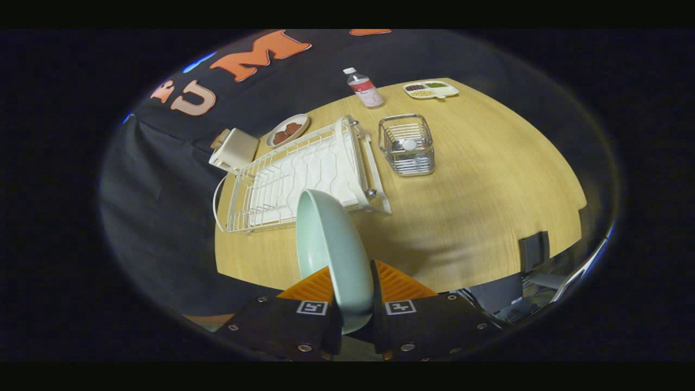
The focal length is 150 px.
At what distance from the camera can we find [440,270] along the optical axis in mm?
200

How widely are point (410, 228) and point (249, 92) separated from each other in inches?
31.29

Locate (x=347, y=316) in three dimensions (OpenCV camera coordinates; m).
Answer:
(0.000, 0.082, 0.076)

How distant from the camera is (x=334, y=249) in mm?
93

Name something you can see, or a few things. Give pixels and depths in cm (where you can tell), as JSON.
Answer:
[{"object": "white-tipped spoon", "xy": [408, 144]}, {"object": "wooden table", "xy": [488, 180]}, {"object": "pale green plate", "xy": [332, 247], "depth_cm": 9.4}]

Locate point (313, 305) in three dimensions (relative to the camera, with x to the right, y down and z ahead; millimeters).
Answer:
(-19, 64, 67)

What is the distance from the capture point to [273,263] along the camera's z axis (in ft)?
1.134

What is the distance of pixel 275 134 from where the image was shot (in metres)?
0.532

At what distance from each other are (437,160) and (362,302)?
0.286 m

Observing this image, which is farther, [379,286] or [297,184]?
[297,184]

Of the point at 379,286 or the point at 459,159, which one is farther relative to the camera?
the point at 459,159

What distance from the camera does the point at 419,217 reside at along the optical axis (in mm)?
247

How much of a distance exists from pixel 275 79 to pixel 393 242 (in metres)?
0.722

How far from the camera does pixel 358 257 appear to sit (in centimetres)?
9.7

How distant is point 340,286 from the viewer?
8.2 centimetres

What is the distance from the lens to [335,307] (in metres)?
0.075

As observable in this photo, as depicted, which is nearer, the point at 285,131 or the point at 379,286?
the point at 379,286

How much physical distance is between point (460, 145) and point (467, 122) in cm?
9.1
